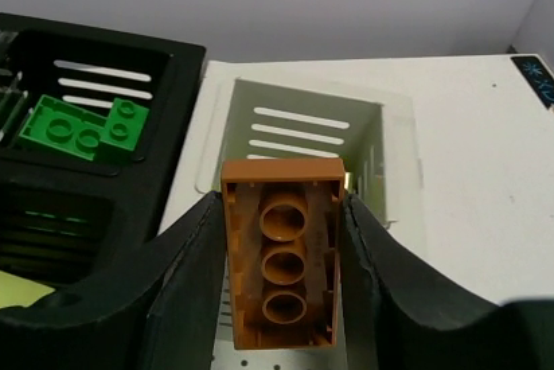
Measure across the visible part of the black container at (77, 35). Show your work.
Real size ≈ 12.6 cm
Edge pixels: (12, 274), (55, 22)
Size in the image = √((55 - 12)² + (274 - 22)²) = 256 px
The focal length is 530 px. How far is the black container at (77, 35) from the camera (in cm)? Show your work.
Depth = focal length × real size / size in the image = 530 × 12.6 / 256 = 26.1 cm
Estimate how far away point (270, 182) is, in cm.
13.8
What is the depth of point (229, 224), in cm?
13.6
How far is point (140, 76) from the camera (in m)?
0.280
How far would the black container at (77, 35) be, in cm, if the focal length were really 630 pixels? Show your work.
Depth = focal length × real size / size in the image = 630 × 12.6 / 256 = 31.0 cm
